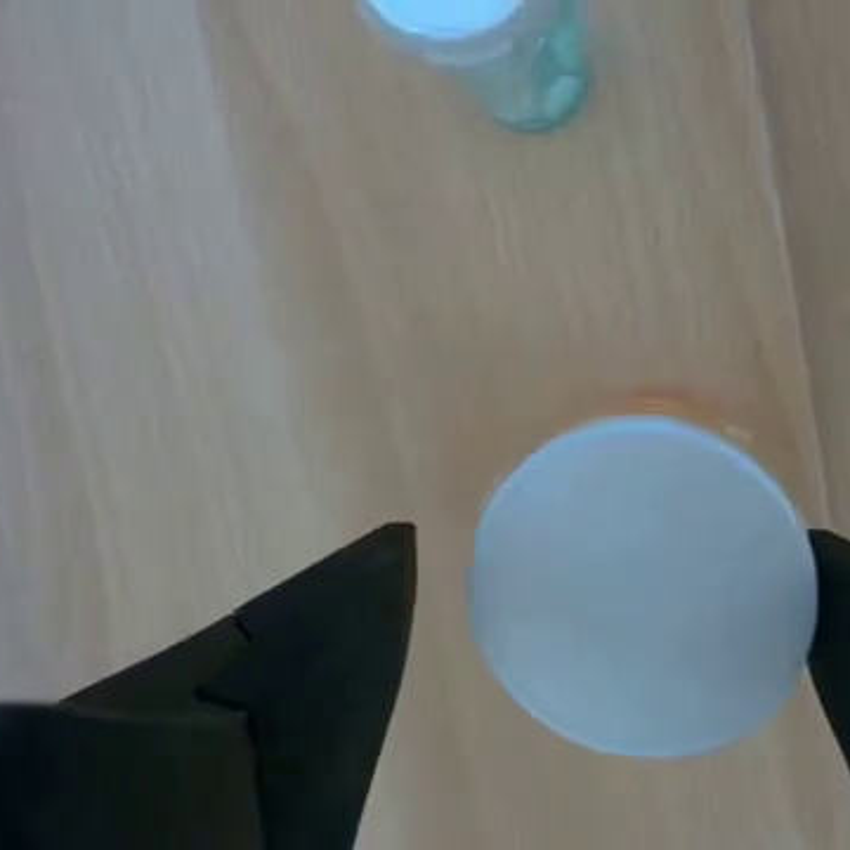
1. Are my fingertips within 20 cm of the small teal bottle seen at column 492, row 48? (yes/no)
Yes.
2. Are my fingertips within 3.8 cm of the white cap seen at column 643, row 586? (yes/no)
Yes.
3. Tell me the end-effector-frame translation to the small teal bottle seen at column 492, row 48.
Left 1.7 cm, up 6.9 cm, forward 2.1 cm.
